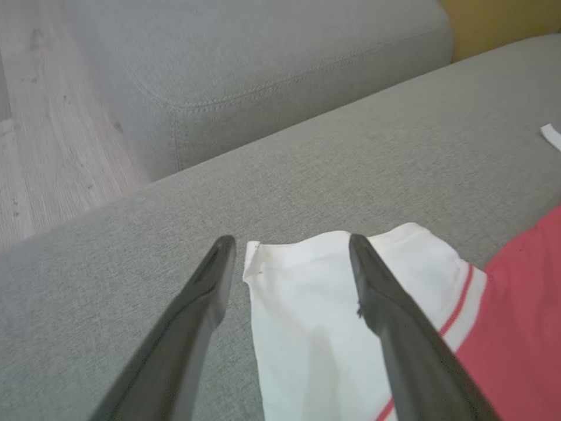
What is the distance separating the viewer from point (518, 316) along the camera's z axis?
0.169 meters

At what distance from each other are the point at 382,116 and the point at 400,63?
23.0 centimetres

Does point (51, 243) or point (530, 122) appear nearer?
point (51, 243)

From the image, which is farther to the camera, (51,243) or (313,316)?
(51,243)

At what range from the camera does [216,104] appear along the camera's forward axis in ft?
1.142

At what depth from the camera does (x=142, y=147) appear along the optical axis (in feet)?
1.303

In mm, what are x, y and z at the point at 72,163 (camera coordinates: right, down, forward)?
(-512, -116, 712)

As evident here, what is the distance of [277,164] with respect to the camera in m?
0.252

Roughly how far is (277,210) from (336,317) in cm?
9.0

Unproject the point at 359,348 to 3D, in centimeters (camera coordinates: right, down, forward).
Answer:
(4.5, 8.0, 15.9)

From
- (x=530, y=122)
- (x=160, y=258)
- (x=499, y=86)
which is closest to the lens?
(x=160, y=258)

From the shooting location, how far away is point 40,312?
0.182 metres

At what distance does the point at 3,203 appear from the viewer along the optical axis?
647 mm

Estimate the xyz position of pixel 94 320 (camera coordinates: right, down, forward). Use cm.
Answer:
(-11.7, 6.9, 17.8)

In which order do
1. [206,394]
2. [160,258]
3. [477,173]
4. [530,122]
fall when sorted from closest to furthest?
[206,394] → [160,258] → [477,173] → [530,122]

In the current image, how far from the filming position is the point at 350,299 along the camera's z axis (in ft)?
0.564

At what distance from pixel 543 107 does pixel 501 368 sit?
0.965ft

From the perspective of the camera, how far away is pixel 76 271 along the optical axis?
19.8 centimetres

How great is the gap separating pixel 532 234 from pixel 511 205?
29 millimetres

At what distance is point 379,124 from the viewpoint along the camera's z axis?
0.280 metres

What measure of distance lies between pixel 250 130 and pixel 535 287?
1.063 ft
